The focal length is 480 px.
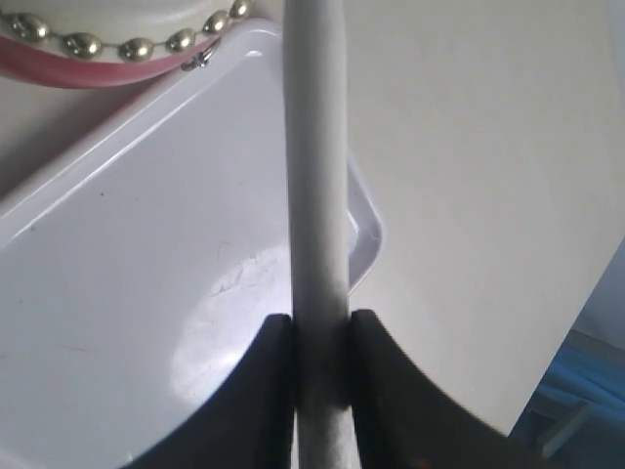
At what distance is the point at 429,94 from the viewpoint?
367mm

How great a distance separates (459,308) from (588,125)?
0.847 feet

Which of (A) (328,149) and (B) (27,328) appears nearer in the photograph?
(A) (328,149)

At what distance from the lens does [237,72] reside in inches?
10.42

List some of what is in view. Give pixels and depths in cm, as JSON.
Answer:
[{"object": "tabletop", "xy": [469, 195], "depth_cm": 42.9}]

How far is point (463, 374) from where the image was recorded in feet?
1.613

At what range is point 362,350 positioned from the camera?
9.5 centimetres

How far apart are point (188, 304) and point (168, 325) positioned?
1.6 cm

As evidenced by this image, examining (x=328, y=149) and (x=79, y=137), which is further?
(x=79, y=137)

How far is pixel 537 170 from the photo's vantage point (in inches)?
19.27

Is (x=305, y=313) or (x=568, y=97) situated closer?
(x=305, y=313)

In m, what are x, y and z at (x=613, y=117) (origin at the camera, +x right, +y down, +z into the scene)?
(0.352, -0.114, 0.566)

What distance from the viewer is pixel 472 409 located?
52.2 centimetres

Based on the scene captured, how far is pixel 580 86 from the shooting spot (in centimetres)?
50.3

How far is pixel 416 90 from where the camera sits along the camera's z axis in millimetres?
357

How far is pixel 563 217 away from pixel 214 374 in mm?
438

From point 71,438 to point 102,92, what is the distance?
0.176 metres

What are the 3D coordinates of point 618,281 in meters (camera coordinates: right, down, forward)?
(0.479, 0.103, 0.757)
